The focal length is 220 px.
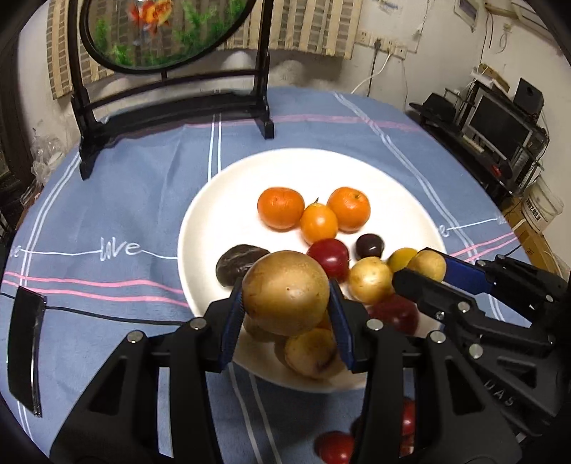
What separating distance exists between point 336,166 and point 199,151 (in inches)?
7.89

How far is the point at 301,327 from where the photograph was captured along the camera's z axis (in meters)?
0.098

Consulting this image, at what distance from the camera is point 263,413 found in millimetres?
114

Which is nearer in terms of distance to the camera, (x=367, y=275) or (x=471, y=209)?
(x=367, y=275)

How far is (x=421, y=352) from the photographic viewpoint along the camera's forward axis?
6.1 cm

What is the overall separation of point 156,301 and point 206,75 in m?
0.343

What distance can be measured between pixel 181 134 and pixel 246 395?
0.380m

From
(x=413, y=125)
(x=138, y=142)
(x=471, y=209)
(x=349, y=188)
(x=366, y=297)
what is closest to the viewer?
(x=366, y=297)

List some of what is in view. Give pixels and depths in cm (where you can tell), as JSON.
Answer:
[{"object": "small yellow fruit", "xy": [428, 264], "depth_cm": 11.5}, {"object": "black-framed round goldfish screen", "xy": [171, 43]}, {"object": "large tan round fruit", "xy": [286, 293], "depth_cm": 9.6}, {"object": "blue cloth", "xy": [125, 200], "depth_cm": 21.7}, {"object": "white plate", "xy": [321, 168], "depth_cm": 26.0}]

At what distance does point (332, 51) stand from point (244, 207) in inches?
35.16

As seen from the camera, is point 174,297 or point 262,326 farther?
point 174,297

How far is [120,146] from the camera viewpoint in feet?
0.974

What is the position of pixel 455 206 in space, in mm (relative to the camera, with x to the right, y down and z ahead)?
(274, -32, 273)

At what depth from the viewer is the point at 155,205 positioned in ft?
0.721

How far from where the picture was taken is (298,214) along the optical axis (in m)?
0.196

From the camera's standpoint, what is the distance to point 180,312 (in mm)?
145

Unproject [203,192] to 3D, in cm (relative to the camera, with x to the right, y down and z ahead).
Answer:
(-7.8, -3.3, 19.7)

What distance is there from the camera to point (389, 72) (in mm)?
876
